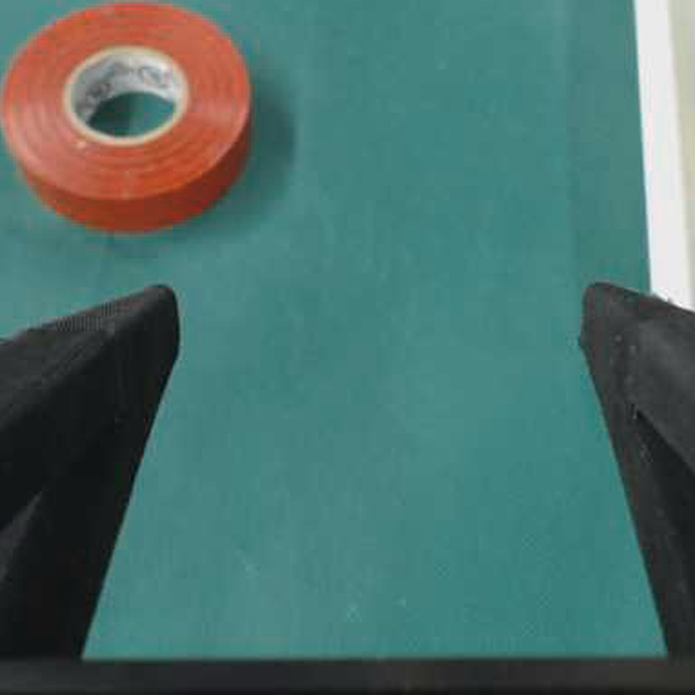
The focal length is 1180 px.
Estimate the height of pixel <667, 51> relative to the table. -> About 0.041 metres
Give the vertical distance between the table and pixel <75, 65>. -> About 0.017 metres
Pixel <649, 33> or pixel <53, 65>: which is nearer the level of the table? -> Pixel <53, 65>
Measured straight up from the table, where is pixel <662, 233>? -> About 0.040 metres
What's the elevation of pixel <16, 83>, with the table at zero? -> About 0.018 metres
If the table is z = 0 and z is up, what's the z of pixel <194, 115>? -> About 0.017 metres
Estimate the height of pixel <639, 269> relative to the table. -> About 0.000 metres
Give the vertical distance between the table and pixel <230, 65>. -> About 0.017 metres
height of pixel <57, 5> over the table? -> About 0.000 metres
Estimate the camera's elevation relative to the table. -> About 0.299 metres
